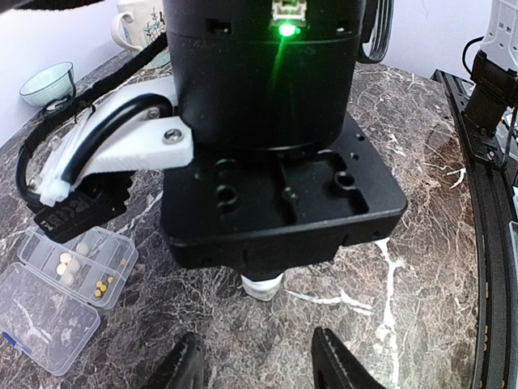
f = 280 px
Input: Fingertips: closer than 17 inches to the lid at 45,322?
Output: Yes
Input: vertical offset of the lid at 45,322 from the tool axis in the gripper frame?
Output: Down by 3.6 inches
